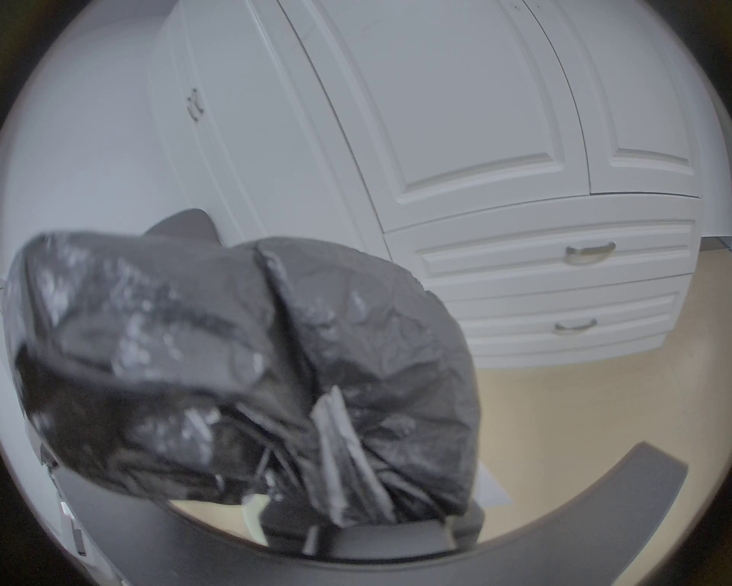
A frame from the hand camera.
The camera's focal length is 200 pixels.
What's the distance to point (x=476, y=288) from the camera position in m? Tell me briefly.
It's about 0.376 meters away.

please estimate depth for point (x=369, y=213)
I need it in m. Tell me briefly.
Maybe 0.381 meters.

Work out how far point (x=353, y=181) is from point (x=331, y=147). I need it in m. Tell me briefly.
0.082 meters or so.

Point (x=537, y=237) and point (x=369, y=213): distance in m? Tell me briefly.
roughly 0.319 meters

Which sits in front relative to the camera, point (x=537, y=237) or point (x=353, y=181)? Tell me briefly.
That would be point (x=537, y=237).

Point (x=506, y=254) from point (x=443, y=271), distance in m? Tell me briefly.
Looks like 0.126 meters.

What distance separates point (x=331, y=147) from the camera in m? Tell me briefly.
About 0.326 meters from the camera.

